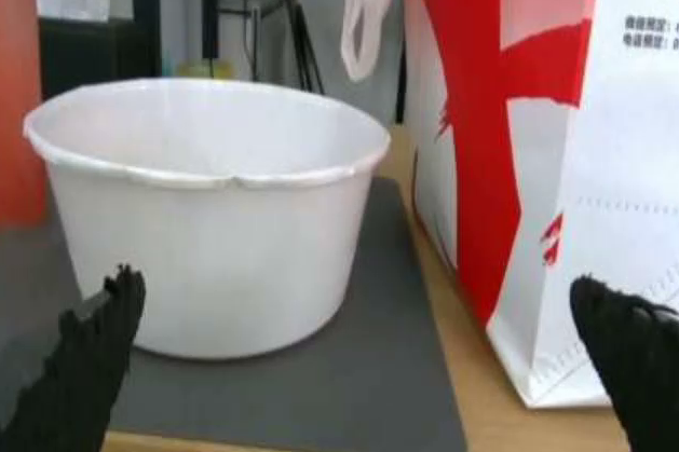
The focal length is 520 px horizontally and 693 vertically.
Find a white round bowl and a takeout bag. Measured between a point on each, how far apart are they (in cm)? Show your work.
White round bowl: pixel (209, 217), depth: about 26.6 cm
Takeout bag: pixel (663, 140), depth: about 25.6 cm
Offset in the image plane: about 22.7 cm
Depth offset = 26.6 - 25.6 = 1.0 cm
Total distance = sqrt(offset in the image plane^2 + depth offset^2) = sqrt(22.7^2 + 1.0^2) = 22.7 cm
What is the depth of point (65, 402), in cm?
9.0
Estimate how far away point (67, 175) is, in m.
0.277
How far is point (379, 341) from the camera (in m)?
0.356
